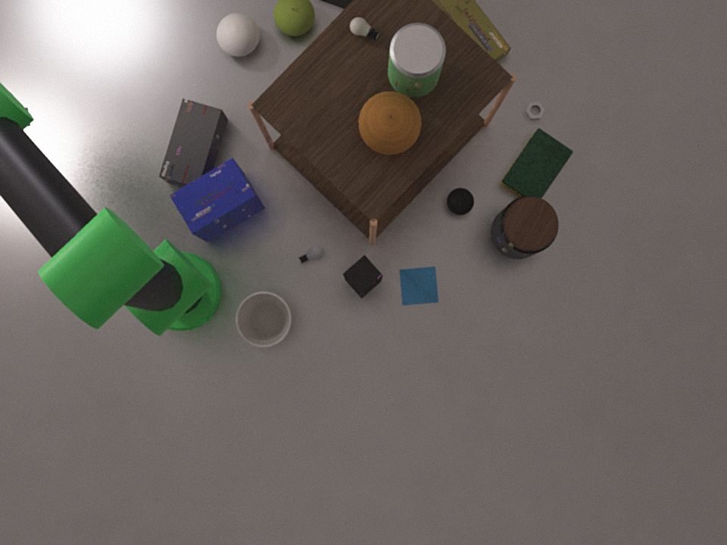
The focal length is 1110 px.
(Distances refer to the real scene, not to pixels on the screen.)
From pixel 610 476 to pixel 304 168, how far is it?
677mm

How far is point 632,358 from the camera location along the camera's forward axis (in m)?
1.74

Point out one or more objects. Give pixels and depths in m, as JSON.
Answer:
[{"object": "tile", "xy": [419, 285], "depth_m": 1.740}, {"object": "nut", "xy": [538, 107], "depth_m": 1.754}]

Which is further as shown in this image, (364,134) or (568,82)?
(568,82)

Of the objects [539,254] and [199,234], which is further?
[539,254]

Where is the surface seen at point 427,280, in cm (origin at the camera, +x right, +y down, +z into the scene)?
(10.0, 1.2, 174.1)

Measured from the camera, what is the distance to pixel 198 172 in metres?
1.68

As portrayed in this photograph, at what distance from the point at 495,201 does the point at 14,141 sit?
76.8 centimetres

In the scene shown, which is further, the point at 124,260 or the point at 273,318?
the point at 273,318

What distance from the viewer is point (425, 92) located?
4.638ft

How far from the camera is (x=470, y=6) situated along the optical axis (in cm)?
172.9

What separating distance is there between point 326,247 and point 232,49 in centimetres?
34.0

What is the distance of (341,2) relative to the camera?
176.2 centimetres

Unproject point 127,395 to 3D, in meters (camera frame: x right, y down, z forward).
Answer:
(-0.369, 0.192, 1.737)

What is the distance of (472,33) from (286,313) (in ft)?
1.71

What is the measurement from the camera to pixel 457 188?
172.3 cm

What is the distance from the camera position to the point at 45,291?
174.6cm

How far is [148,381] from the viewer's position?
1.74 m
